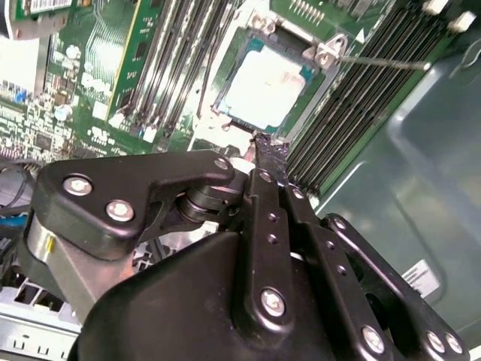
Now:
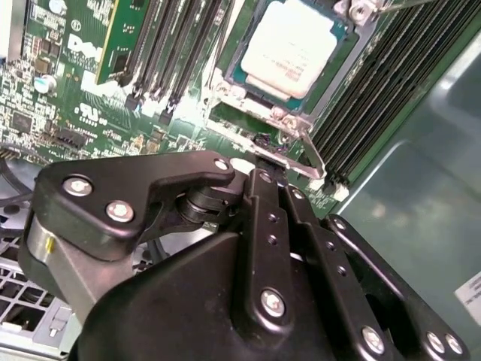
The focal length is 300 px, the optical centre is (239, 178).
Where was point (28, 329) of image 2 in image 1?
[54, 309]
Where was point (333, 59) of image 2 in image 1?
[304, 93]
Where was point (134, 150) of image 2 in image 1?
hidden
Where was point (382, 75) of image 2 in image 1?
[346, 107]
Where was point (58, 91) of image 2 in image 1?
[73, 117]
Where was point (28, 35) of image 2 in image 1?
[49, 74]
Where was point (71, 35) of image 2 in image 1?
[84, 74]
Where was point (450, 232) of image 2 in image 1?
[386, 244]
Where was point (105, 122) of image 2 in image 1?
[113, 142]
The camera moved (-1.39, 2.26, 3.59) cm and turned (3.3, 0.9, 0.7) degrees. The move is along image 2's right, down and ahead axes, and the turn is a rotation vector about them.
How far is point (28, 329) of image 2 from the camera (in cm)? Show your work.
Match in image 1: (54, 309)
Lens distortion: small
Without the rotation = (54, 309) rotated by (-3.3, -0.9, -0.7) degrees = (44, 334)
Shift in x = 44 - 28 = 16 px
Pixels from centre = 44 - 239 = -195 px
Depth = (focal length * move right - pixels from centre * move ahead) / shift = (300 * (-1.39) - (-195) * 3.59) / 16 = (-417 - (-700.05)) / 16 = 283.05 / 16 = 17.7 cm
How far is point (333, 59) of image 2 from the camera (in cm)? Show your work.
Match in image 1: (304, 93)
Lens distortion: small
Without the rotation = (304, 93) rotated by (-3.3, -0.9, -0.7) degrees = (297, 111)
Shift in y = 111 - 59 = 52 px
Pixels from centre = 111 - 178 = -67 px
Depth = (focal length * move down - pixels from centre * move ahead) / shift = (300 * 2.26 - (-67) * 3.59) / 52 = (678 - (-240.53)) / 52 = 918.53 / 52 = 17.7 cm
